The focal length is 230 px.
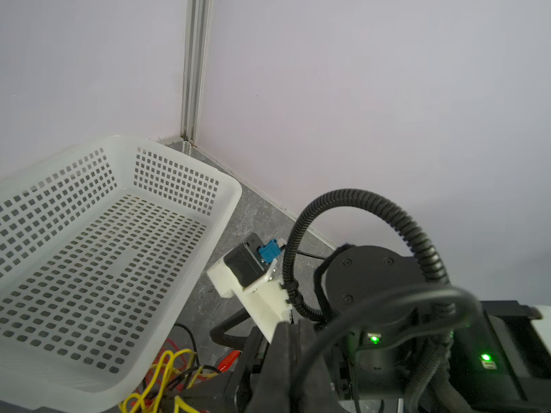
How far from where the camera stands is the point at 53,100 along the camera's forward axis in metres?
0.427

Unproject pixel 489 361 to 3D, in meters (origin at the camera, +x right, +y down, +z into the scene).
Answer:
(0.135, 0.092, 0.139)

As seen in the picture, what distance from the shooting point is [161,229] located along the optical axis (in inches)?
17.70

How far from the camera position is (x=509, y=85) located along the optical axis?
0.343 m

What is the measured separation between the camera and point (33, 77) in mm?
390

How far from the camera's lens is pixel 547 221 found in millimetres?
393

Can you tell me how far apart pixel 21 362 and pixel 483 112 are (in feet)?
2.315

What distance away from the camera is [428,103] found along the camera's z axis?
40.6 cm

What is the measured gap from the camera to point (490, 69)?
1.136 feet

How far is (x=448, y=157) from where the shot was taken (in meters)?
0.426

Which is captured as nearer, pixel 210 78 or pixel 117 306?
pixel 117 306

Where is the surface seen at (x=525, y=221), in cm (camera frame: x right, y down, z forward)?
(47.3, 2.7, 40.9)

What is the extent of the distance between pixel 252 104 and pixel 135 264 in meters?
0.416

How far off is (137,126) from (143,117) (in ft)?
0.083

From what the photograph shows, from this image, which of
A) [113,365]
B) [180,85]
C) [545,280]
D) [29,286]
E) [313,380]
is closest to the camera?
[313,380]

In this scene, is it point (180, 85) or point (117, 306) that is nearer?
point (117, 306)

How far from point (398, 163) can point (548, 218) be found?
0.888 ft

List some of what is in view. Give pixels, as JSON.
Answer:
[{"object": "smooth black cable", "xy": [415, 292]}]
